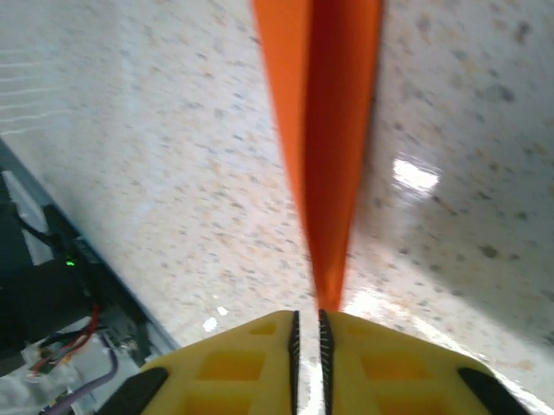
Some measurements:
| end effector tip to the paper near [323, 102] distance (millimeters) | 58 |
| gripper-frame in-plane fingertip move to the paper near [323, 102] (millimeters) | right by 3, then up by 50 |
